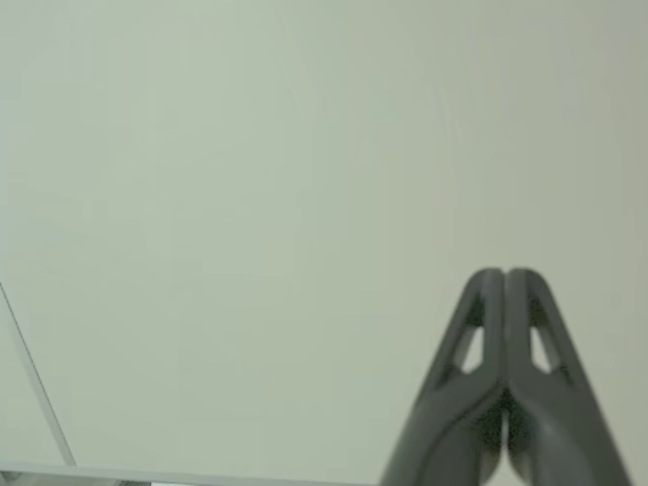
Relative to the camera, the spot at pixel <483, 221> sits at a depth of 75.0 cm.
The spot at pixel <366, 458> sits 98.7 cm from the camera.
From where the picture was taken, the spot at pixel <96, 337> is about 99.9 cm away.
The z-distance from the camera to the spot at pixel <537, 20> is 62.7 cm.
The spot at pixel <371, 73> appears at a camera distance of 70.6 cm.
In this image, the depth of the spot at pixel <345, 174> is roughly 77.0 cm.
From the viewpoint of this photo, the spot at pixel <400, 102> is 71.2 cm away.
